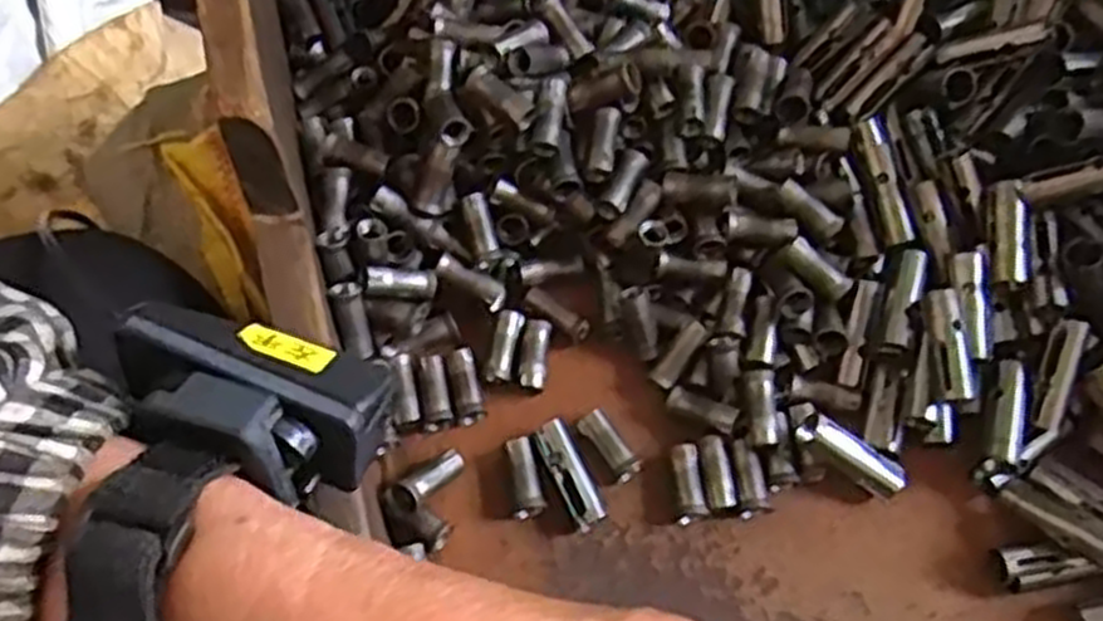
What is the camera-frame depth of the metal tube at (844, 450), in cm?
32.5
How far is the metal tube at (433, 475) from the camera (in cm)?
32.7
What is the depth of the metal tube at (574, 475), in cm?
33.1
